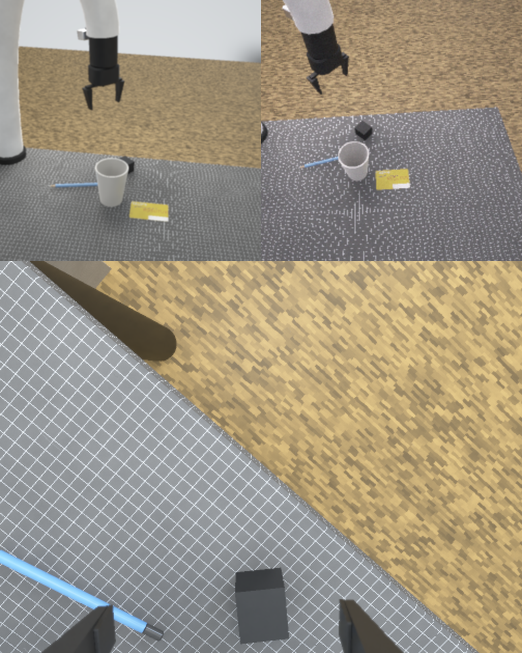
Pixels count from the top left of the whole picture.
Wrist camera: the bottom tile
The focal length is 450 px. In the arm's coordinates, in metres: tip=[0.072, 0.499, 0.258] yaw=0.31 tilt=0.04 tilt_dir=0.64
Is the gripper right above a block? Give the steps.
Block: at (261, 605)
Where the gripper would land: (236, 493)
Gap right in the image ~ 0.015 m
Gap up in the image ~ -0.069 m
Image right, in the arm's axes = (cos(yaw), sin(yaw)) = (cos(0.31), sin(0.31)) = (0.952, 0.305)
Image up, in the arm's axes = (-sin(yaw), cos(yaw)) = (-0.305, 0.952)
Move = gap right * image right + gap up * image up = 0.015 * (0.952, 0.305) + (-0.069) * (-0.305, 0.952) = (0.035, -0.061) m
Target = tip + move = (0.072, 0.499) + (0.035, -0.061) = (0.107, 0.438) m
Distance to move = sqrt(0.035**2 + (-0.061)**2) = 0.070 m
Lined up (within 0.02 m)? 0.070 >= 0.02, so no
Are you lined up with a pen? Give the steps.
Pen: at (70, 591)
Where the gripper would land: (236, 493)
Gap right in the image ~ -0.118 m
Gap up in the image ~ -0.064 m
Image right, in the arm's axes = (cos(yaw), sin(yaw)) = (cos(0.31), sin(0.31)) = (0.952, 0.305)
Image up, in the arm's axes = (-sin(yaw), cos(yaw)) = (-0.305, 0.952)
Move = gap right * image right + gap up * image up = -0.118 * (0.952, 0.305) + (-0.064) * (-0.305, 0.952) = (-0.093, -0.097) m
Target = tip + move = (0.072, 0.499) + (-0.093, -0.097) = (-0.021, 0.402) m
Distance to move = sqrt((-0.093)**2 + (-0.097)**2) = 0.134 m
Lined up (within 0.02 m)? 0.134 >= 0.02, so no
